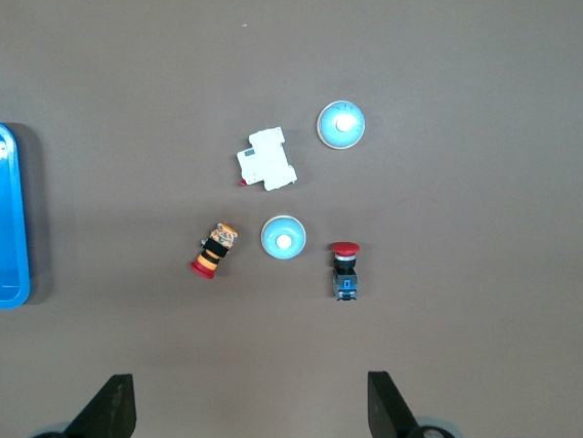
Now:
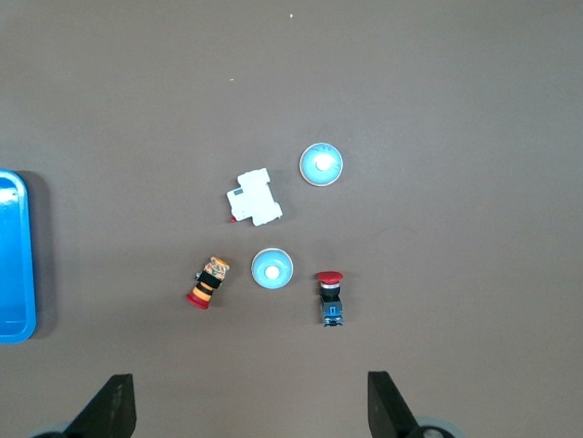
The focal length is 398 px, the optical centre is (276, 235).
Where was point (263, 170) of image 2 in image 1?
[278, 129]
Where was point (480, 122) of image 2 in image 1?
[519, 83]
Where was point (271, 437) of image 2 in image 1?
[276, 411]
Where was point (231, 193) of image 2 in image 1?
[241, 154]
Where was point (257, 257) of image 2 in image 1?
[268, 225]
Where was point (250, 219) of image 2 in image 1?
[261, 182]
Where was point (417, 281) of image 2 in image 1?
[438, 255]
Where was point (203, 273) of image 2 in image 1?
[209, 240]
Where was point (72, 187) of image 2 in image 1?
[67, 142]
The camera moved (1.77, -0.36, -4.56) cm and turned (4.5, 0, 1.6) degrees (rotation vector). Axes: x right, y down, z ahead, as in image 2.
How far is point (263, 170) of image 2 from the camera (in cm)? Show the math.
In image 1: (278, 129)
Lens distortion: small
Corrected for the turn = (278, 129) rotated by (-4.5, 0, -1.6) degrees = (275, 162)
Disparity in x = 275 - 263 = 12 px
Pixels from centre = 275 - 276 = -1 px
Depth = (focal length * move right - pixels from centre * move ahead) / disparity = (398 * 1.77 - (-1) * (-4.56)) / 12 = (704.46 - 4.56) / 12 = 699.9 / 12 = 58.3 cm
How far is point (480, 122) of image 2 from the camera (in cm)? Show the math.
In image 1: (519, 83)
Lens distortion: small
Corrected for the turn = (519, 83) rotated by (-4.5, 0, -1.6) degrees = (509, 111)
Disparity in x = 509 - 480 = 29 px
Pixels from centre = 509 - 276 = 233 px
Depth = (focal length * move right - pixels from centre * move ahead) / disparity = (398 * 1.77 - 233 * (-4.56)) / 29 = (704.46 - (-1062.48)) / 29 = 1766.94 / 29 = 60.9 cm
